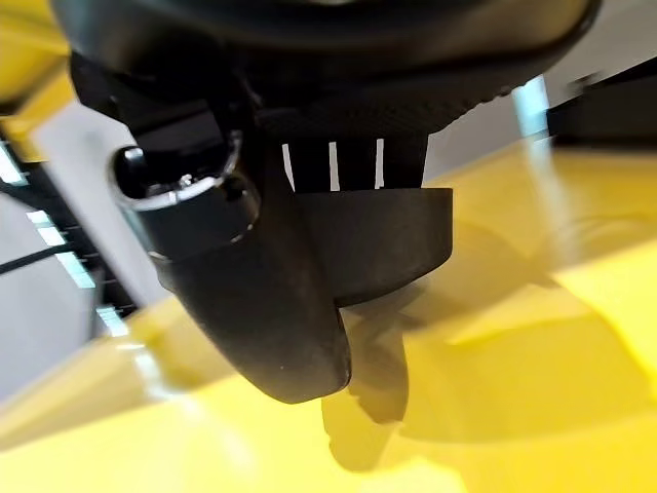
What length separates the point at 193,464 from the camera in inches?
4.47

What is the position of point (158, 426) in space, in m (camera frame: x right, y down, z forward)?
(-0.085, 0.086, 0.156)

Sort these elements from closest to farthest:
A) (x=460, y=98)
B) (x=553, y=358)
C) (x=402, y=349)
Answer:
(x=460, y=98)
(x=553, y=358)
(x=402, y=349)

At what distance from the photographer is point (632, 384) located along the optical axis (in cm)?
6.4

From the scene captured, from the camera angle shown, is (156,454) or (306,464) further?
(156,454)

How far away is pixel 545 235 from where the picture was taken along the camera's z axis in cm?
13.7

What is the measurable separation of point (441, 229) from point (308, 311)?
1.92 inches

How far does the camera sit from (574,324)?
3.37 inches

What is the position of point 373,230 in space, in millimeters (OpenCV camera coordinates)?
(12, -7, 78)

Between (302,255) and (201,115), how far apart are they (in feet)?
0.096

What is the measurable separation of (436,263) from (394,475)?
55 mm

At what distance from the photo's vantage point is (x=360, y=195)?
2.96 inches

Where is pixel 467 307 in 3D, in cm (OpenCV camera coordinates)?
(5.3, 1.9, 11.8)

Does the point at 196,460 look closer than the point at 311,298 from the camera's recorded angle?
No

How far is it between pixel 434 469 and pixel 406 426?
0.015 metres

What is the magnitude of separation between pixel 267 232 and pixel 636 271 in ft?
0.358

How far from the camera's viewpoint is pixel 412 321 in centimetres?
12.7

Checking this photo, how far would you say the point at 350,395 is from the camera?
0.104 meters

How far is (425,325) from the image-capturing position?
12.0cm

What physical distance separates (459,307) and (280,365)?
0.259 ft

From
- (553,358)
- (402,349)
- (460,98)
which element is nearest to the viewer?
(460,98)

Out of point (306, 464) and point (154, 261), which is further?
point (306, 464)

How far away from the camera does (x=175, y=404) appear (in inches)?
6.71
